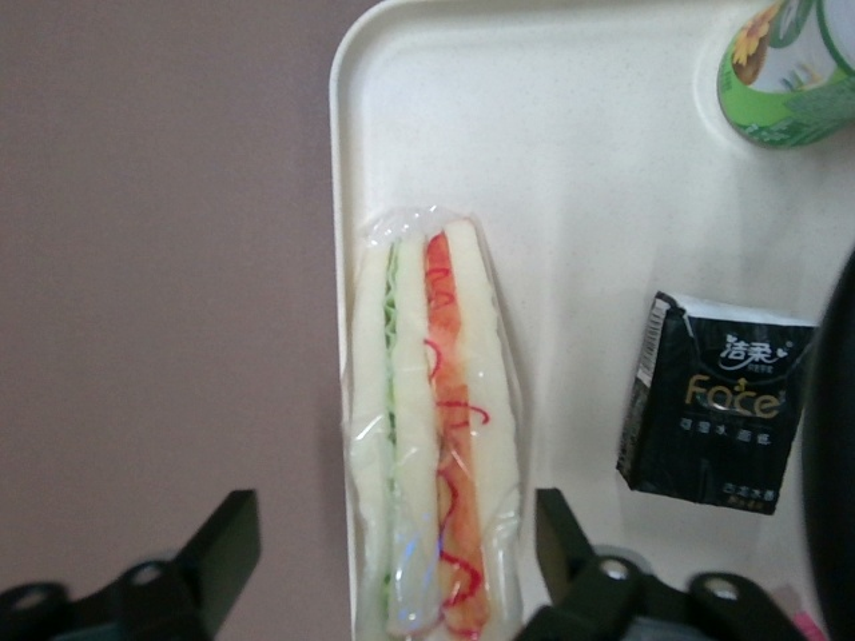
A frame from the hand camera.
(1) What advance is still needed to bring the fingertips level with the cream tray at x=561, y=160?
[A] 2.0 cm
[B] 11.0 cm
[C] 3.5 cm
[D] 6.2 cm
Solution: [D]
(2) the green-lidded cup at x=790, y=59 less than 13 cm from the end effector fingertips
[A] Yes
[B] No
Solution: [B]
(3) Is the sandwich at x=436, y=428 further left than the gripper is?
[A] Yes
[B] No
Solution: [B]
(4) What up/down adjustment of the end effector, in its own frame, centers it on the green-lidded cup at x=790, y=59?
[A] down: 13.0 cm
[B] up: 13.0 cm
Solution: [B]
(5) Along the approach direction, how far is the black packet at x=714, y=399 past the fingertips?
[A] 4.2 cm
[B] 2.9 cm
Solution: [B]
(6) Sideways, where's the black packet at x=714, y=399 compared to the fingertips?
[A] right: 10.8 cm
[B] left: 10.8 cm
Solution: [A]
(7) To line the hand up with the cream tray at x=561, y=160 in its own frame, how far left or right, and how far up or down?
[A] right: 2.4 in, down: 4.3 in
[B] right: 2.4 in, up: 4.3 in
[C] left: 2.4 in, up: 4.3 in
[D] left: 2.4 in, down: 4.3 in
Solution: [B]
